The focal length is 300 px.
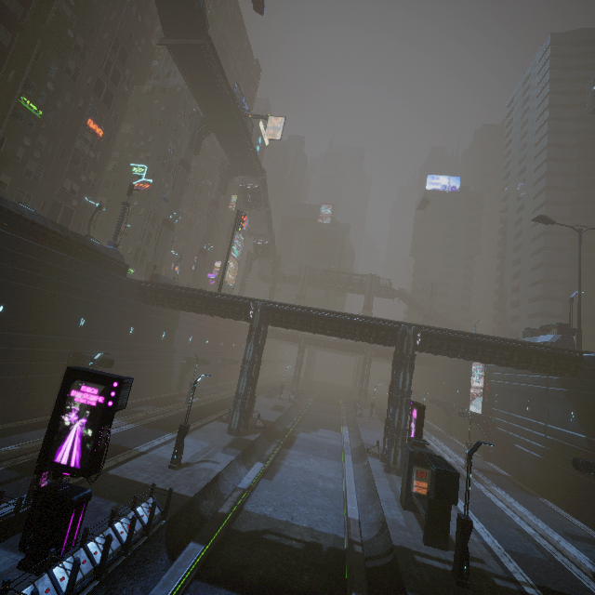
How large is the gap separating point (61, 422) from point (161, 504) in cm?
681

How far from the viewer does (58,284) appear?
2183cm

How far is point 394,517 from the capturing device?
16.9 metres

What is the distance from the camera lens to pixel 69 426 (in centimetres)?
1009

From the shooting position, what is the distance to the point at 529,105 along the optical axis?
66.6 meters

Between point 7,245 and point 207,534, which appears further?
point 7,245

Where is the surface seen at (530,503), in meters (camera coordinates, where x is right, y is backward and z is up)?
(18.09, -23.11, -16.00)

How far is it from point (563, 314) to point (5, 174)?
76.6 m

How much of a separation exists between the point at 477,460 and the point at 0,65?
60.2 meters

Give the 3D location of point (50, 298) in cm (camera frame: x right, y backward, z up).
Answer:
(-1767, -2130, -10)

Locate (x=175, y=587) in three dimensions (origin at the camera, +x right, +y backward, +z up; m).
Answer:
(-4.12, -10.02, -9.75)

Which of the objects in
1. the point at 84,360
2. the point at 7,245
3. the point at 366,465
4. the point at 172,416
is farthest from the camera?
the point at 172,416

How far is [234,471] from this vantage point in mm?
20312

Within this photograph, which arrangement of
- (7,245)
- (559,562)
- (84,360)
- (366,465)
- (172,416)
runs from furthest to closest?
(172,416), (366,465), (84,360), (7,245), (559,562)

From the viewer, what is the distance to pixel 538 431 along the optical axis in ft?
88.1

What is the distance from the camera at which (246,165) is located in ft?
171

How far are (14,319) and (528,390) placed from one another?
42.8 metres

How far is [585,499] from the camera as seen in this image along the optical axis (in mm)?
21281

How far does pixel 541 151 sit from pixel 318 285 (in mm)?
53820

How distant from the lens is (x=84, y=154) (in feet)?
107

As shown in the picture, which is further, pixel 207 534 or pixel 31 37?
pixel 31 37

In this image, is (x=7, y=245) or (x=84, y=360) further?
(x=84, y=360)

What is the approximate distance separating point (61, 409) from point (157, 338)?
84.5 feet
